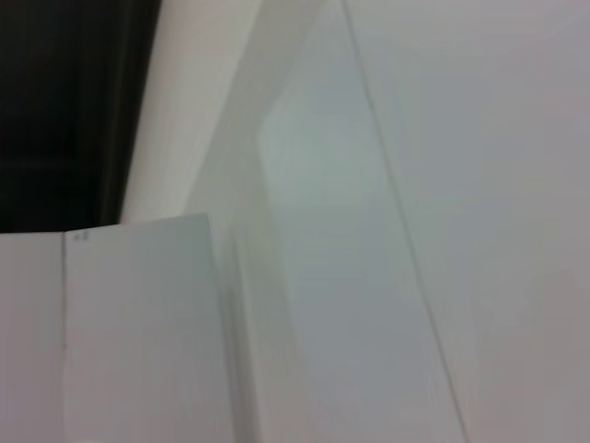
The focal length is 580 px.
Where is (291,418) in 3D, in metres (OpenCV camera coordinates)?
(-0.006, 0.345, 1.013)

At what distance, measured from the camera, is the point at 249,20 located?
4.256 feet

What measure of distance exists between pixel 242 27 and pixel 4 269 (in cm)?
82.2

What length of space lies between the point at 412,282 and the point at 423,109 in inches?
7.66

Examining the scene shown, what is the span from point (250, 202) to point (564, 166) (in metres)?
0.901

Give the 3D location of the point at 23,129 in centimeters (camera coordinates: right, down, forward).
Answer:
(-174.1, -59.1, 377.9)

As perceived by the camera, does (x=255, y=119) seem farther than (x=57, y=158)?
No

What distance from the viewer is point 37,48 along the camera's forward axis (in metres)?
3.165

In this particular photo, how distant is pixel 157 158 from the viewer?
8.311 ft

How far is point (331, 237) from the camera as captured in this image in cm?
84.1

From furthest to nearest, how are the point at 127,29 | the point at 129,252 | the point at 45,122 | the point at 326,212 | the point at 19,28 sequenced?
the point at 45,122 > the point at 19,28 > the point at 127,29 > the point at 129,252 > the point at 326,212

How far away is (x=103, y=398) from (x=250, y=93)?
75.9cm

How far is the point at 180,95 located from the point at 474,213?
164.1 centimetres

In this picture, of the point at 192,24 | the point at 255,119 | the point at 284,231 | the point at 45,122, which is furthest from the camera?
the point at 45,122

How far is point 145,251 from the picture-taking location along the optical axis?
1.478 m

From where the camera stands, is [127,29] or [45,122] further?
[45,122]

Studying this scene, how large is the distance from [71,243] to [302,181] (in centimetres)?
80.7

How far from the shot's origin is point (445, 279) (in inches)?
23.82

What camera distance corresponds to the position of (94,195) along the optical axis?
4.217 metres

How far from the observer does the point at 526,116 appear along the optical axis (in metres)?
0.507

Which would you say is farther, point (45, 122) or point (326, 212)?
point (45, 122)

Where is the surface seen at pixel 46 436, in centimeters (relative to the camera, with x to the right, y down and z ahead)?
(-54.1, 46.9, 127.7)

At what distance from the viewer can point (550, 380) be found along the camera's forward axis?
0.482 m
